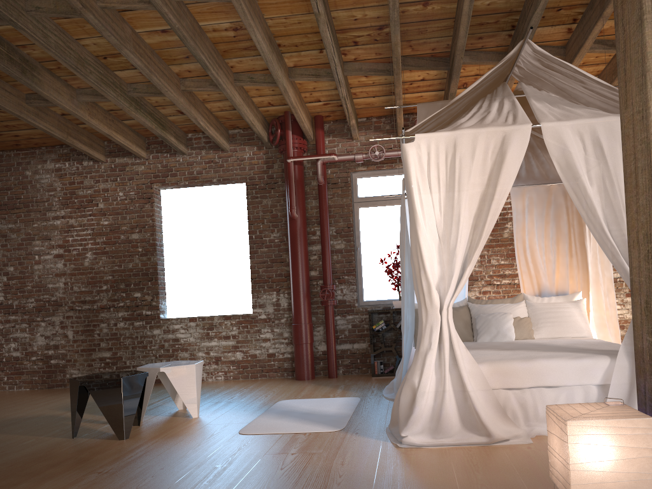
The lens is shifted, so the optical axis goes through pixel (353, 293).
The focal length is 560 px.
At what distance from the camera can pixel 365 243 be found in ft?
24.6

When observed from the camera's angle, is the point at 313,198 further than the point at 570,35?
Yes

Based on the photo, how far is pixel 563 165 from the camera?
12.3 ft

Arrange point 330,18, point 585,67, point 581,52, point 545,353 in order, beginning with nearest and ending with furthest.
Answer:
point 545,353 → point 330,18 → point 581,52 → point 585,67

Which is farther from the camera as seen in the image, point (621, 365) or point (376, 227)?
point (376, 227)

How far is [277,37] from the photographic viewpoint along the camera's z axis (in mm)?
5269

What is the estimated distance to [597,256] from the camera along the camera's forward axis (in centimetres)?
536

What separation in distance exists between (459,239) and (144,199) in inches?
212

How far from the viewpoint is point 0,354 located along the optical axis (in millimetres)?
7886

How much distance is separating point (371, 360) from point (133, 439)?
10.9 feet

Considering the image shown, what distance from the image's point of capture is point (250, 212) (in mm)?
7546

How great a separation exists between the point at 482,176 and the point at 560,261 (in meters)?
2.51

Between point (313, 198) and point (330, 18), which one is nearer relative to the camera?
point (330, 18)

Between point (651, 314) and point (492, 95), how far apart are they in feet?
9.07

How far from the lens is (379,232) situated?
7.47m

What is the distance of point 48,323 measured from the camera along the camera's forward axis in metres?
7.83

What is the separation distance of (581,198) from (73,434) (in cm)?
424

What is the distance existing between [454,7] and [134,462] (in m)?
4.47

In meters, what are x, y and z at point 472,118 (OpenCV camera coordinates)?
(0.85, -1.25, 4.02)

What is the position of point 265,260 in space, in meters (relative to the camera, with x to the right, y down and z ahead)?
(-1.18, -0.43, 7.52)

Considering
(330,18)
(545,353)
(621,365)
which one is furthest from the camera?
(330,18)

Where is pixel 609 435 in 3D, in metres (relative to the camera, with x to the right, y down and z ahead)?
(0.95, 0.53, 2.08)

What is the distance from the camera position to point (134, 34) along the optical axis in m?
5.00
